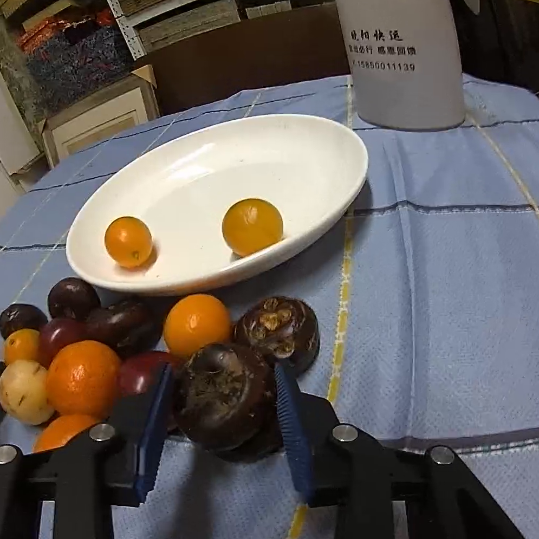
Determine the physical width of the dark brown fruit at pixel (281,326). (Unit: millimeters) 39 mm
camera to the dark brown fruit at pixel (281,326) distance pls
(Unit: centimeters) Roughly 15.3 cm.
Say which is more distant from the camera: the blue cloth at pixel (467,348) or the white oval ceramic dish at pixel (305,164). That's the white oval ceramic dish.
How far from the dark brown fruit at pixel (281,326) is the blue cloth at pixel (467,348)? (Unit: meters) Best guess: 0.096 m.
